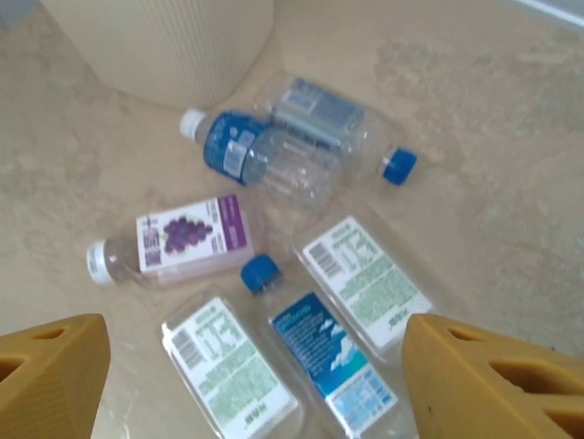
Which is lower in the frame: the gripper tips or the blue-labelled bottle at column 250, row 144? the gripper tips
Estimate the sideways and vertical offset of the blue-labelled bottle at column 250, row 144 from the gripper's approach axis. 0.6 centimetres to the left, 6.3 centimetres down
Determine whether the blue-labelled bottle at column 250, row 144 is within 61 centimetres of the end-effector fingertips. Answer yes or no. yes
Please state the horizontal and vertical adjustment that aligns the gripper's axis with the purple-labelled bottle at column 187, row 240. 6.0 centimetres to the left, 13.2 centimetres down
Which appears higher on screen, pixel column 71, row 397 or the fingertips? the fingertips
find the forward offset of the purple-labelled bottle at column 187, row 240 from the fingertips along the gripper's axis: 22.7 centimetres
